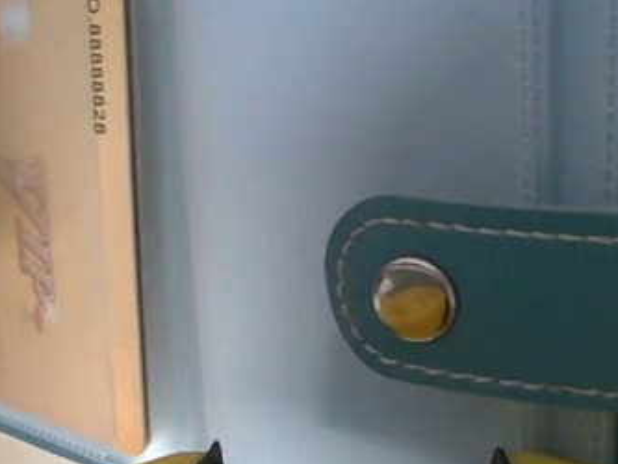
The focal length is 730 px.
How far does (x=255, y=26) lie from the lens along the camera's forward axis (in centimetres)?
10.3

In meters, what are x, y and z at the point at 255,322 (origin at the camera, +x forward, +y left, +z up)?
(0.113, 0.008, -0.014)

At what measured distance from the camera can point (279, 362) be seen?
0.367ft

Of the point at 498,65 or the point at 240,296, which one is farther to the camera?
the point at 240,296

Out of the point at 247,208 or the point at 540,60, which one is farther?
the point at 247,208

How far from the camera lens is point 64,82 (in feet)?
0.408

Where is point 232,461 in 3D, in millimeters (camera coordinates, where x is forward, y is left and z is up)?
(122, 12, -37)

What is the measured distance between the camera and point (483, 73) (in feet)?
0.279

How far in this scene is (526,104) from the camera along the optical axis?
0.083m

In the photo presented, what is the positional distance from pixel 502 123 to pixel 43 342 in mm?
97

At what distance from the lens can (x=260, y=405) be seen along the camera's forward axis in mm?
116

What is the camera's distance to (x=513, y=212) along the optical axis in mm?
75

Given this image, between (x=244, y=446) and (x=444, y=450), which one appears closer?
(x=444, y=450)

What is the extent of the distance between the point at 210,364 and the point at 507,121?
0.063 metres

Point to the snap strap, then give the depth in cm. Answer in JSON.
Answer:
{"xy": [574, 297], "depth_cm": 7.4}

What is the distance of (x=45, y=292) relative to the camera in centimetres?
13.7

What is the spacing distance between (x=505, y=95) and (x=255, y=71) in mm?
37

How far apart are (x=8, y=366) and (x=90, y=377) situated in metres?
0.025
